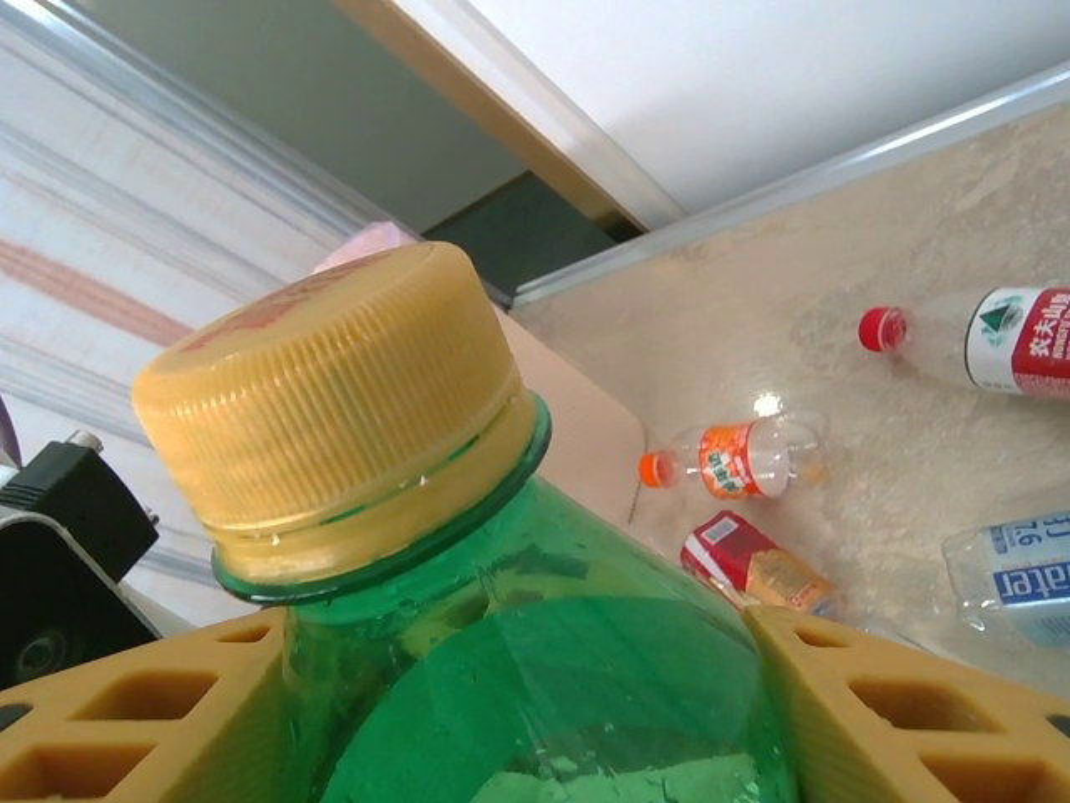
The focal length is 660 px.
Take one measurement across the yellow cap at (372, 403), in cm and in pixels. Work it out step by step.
Actual size: about 3.5 cm
Edge pixels: (186, 496), (503, 338)
Apparent size = sqrt((503 - 186)^2 + (496 - 338)^2) = 354 px
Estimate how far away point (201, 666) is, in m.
0.072
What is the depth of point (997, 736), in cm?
5.9
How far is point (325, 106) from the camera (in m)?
2.750
